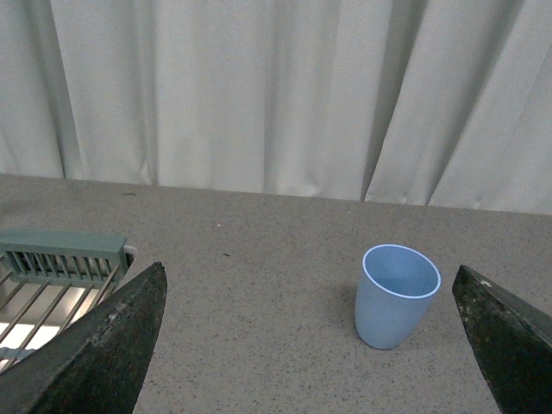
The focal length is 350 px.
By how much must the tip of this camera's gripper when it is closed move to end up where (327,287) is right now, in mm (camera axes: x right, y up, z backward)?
(62, -81, -367)

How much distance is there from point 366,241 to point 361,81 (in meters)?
0.252

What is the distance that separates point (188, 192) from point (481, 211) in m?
0.563

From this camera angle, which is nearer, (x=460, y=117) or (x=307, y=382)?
(x=307, y=382)

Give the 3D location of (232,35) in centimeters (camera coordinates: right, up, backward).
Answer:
(-6.4, 26.4, -51.2)

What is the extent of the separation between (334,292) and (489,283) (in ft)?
1.260

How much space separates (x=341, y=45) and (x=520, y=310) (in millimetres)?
509

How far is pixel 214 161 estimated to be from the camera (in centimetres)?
63.4

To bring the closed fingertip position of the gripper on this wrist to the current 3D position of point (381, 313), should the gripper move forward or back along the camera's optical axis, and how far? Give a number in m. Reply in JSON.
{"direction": "forward", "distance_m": 0.246}

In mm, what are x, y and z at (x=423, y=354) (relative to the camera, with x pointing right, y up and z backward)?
(169, -163, -392)

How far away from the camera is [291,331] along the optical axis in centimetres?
40.6

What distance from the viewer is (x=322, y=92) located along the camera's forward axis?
55.7 cm

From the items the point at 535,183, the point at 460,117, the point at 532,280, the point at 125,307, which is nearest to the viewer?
the point at 125,307

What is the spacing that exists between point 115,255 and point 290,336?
0.918ft

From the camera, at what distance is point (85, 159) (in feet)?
2.085

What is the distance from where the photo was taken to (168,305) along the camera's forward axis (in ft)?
1.398

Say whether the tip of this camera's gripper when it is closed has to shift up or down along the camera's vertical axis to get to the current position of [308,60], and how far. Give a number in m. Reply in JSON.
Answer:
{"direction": "up", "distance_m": 0.258}

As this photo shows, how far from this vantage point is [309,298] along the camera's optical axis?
0.450 metres

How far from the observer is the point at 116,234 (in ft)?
1.762

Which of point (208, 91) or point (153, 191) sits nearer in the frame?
point (208, 91)

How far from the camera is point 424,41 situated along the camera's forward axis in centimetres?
49.2

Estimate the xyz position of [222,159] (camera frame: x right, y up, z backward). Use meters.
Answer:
(-0.097, 0.096, -0.630)

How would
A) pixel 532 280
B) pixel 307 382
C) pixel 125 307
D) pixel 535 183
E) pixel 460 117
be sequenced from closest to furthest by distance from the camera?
pixel 125 307 < pixel 307 382 < pixel 532 280 < pixel 460 117 < pixel 535 183

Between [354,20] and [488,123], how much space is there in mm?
275

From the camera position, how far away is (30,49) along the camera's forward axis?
0.547m

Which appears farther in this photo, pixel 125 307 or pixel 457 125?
pixel 457 125

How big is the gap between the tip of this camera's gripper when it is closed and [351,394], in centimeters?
30.4
